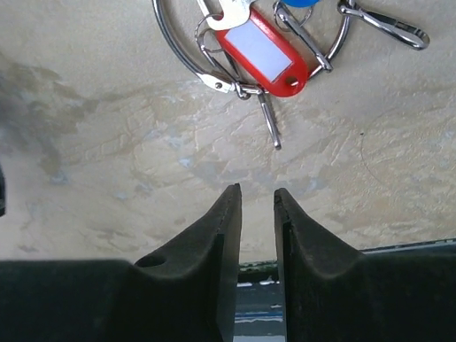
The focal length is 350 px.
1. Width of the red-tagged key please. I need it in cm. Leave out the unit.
2.2
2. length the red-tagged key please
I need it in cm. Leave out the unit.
4.0
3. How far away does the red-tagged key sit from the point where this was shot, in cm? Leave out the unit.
15.3
